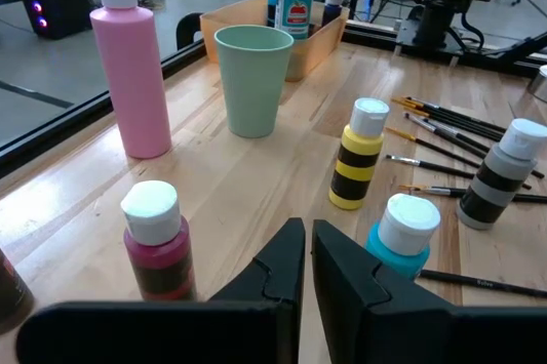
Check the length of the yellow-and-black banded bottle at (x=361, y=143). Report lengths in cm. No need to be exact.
10 centimeters
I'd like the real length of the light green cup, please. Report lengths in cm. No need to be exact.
13 centimeters
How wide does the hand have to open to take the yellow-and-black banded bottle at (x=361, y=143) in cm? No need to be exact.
3 centimeters
